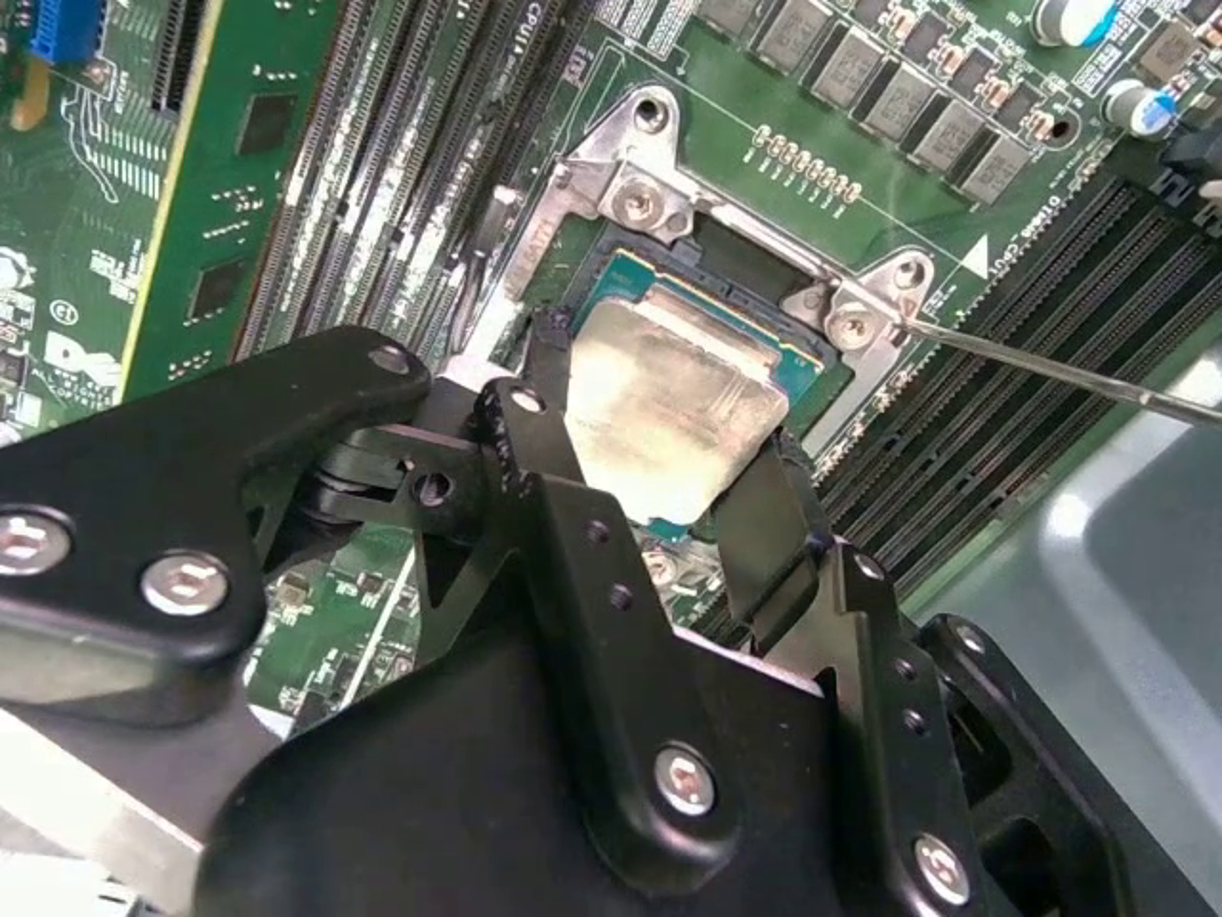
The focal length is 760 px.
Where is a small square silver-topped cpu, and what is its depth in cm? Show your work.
Pixel: (676, 402)
Edge pixels: (572, 356), (747, 461)
Apparent size = √((747 - 572)² + (461 - 356)²) = 204 px
Actual size ≈ 4.1 cm
Depth = focal length × actual size / apparent size = 760 × 4.1 / 204 = 15.3 cm
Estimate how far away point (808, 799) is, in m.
0.075
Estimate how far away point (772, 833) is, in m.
0.069
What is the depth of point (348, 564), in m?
0.185
